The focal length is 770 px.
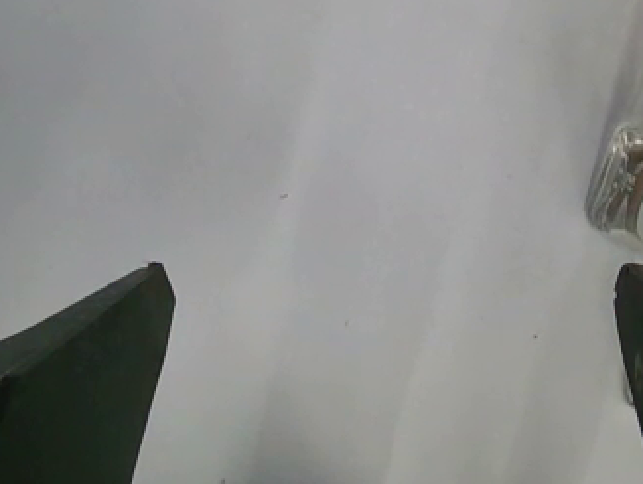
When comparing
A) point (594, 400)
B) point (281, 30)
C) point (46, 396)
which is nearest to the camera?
point (46, 396)

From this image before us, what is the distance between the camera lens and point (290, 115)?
266 mm

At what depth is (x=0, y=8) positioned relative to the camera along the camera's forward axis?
0.220m

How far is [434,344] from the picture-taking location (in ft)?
1.028

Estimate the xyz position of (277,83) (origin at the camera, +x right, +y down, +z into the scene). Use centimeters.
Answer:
(-1.5, -5.4, 26.1)

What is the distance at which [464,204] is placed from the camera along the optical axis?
1.010 ft

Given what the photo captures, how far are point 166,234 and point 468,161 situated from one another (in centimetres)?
12.3

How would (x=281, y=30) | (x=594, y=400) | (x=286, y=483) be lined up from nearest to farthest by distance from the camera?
(x=281, y=30)
(x=286, y=483)
(x=594, y=400)

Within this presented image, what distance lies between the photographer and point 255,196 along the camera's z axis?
0.266 m

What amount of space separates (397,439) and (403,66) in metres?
0.148

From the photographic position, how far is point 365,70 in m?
0.276

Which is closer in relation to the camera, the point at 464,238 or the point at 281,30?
the point at 281,30

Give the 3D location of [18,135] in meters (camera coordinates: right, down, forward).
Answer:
(-0.086, -0.031, 0.228)

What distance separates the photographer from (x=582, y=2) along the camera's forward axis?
1.041ft

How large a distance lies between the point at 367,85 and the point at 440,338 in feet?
0.353

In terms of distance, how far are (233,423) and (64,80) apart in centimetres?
12.8

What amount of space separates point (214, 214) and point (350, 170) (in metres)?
0.053

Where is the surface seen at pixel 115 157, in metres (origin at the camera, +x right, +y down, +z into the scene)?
(-0.063, -0.026, 0.242)

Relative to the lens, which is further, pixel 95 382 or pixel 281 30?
pixel 281 30

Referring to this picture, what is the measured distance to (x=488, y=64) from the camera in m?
0.301

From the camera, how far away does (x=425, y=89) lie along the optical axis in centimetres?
28.9

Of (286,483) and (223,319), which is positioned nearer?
(223,319)
